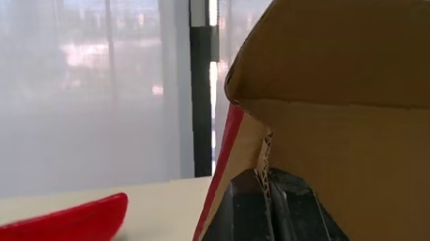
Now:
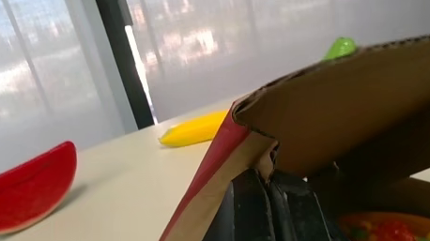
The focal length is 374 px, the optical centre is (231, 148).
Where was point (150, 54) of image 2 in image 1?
hidden
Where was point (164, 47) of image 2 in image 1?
hidden
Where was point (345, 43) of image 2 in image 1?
out of view
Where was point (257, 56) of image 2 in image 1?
hidden
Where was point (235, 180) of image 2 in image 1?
on the gripper
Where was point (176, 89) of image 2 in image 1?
hidden
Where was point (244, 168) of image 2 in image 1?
on the gripper
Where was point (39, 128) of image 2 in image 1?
[101, 129]
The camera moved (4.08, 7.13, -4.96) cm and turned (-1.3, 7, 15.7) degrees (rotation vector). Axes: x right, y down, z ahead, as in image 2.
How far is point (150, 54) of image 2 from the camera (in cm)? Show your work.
In image 1: hidden, so can't triangulate
Estimated depth ~ 82.2 cm
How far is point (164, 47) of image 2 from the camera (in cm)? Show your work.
In image 1: hidden, so can't triangulate
Estimated depth ~ 83.2 cm
